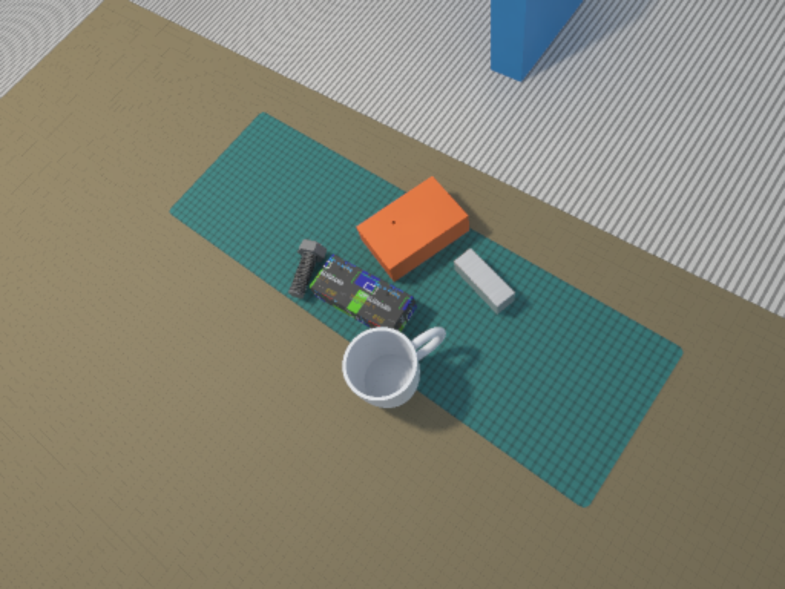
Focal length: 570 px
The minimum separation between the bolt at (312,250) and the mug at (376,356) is 11 cm.
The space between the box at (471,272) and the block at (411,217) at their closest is 3 cm.
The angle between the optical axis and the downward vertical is 25 degrees.
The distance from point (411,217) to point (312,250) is 13 cm.
